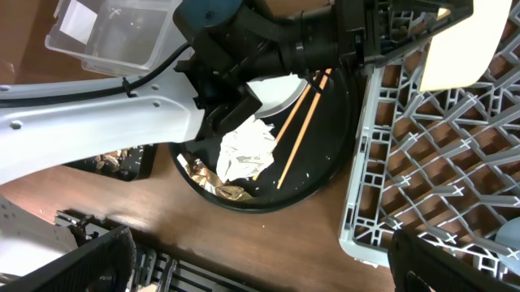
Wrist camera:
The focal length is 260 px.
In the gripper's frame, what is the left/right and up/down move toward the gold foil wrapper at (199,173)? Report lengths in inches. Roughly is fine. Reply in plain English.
The alignment correction needed for the gold foil wrapper at (199,173) in the gripper frame is 4 in left and 7 in down.
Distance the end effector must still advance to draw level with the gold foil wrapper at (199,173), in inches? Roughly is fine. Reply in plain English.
To be level with the gold foil wrapper at (199,173), the gripper must still advance 14 in.
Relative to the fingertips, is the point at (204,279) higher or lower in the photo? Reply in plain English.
The point at (204,279) is lower in the photo.
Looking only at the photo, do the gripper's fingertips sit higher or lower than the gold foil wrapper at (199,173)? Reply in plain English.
In the photo, the gripper's fingertips appear lower than the gold foil wrapper at (199,173).
